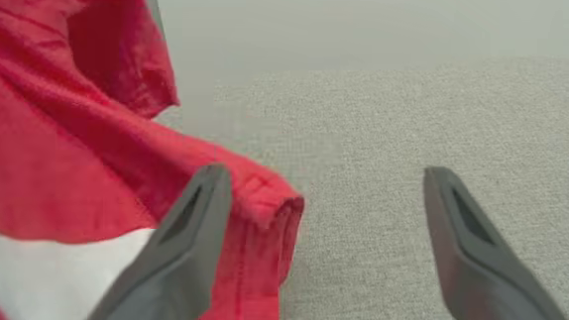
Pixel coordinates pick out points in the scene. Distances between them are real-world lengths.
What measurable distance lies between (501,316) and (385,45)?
720 mm

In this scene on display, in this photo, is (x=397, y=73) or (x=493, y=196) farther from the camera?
(x=397, y=73)

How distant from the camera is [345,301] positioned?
23.0cm

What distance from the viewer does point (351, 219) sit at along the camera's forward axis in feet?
0.896

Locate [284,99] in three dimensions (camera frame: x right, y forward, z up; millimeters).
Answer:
(0, 398, 49)

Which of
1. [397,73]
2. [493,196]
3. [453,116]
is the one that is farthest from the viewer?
[397,73]

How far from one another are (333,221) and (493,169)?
0.111 m

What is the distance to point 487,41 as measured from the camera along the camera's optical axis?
0.753m

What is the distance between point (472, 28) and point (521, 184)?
1.719 ft

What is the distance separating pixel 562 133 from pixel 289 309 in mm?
237

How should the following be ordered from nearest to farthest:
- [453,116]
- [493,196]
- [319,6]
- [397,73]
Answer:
[493,196] < [453,116] < [397,73] < [319,6]

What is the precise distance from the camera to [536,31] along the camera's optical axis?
2.448ft

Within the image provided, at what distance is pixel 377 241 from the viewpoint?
25.8 cm

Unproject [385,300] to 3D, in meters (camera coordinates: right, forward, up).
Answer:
(0.047, 0.229, -0.065)

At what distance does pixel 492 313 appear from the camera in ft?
0.239

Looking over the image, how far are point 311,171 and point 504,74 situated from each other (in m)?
0.231

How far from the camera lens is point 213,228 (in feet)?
0.316

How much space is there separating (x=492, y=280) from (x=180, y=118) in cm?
32.5

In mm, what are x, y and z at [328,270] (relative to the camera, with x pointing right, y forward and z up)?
(22, 245, -55)

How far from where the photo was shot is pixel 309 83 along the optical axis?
1.411ft

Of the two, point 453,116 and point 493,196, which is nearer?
point 493,196

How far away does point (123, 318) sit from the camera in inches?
2.91
